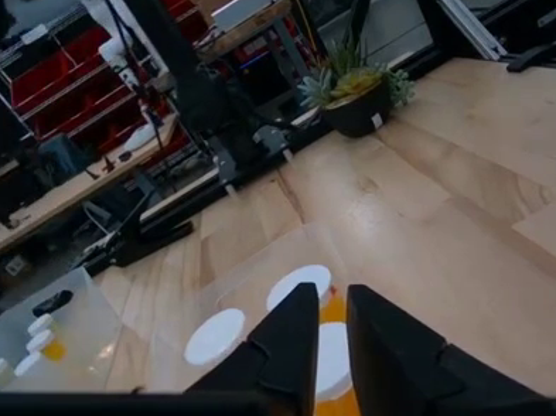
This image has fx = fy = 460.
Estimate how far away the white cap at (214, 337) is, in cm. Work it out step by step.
Real size ~ 4.4 cm
Opposite edges: (190, 362), (241, 311)
Size in the image = sqrt((241 - 190)**2 + (362 - 311)**2) = 72 px
Distance = focal length * real size / size in the image = 460 * 4.4 / 72 = 28.1 cm
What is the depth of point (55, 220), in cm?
220.7
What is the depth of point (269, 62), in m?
3.227
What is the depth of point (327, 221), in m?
0.496
